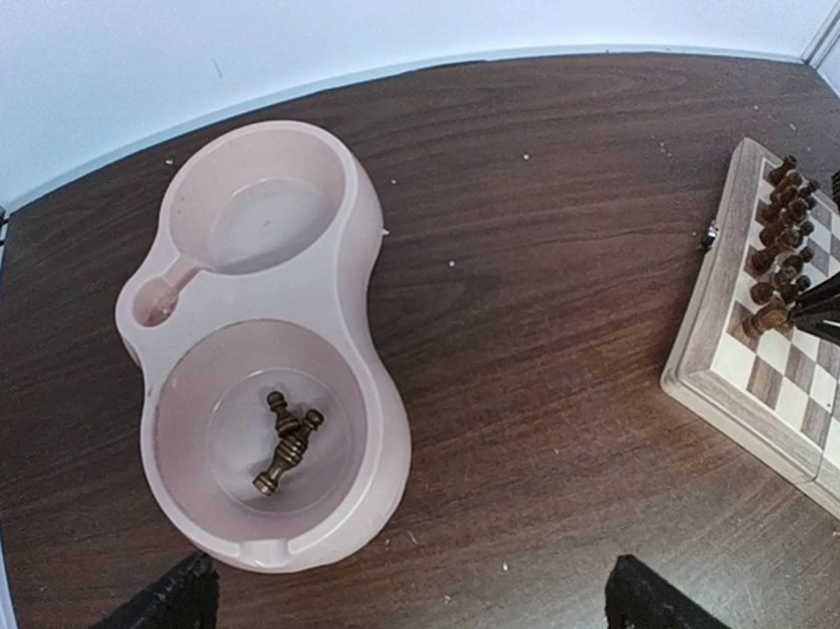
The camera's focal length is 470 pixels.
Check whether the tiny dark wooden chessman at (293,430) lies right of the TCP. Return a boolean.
False
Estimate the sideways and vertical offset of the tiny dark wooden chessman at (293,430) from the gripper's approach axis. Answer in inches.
2.8 inches left, 2.7 inches down
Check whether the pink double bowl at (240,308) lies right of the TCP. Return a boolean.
False
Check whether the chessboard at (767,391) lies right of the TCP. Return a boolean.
True
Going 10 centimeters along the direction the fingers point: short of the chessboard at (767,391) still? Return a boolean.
True
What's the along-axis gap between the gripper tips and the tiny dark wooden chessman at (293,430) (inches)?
Roughly 6.2 inches
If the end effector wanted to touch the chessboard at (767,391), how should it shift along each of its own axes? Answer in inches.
9.7 inches right, 1.9 inches down, 6.4 inches forward
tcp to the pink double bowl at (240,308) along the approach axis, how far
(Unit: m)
Roughly 0.174 meters
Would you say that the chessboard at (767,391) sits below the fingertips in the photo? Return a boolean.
False
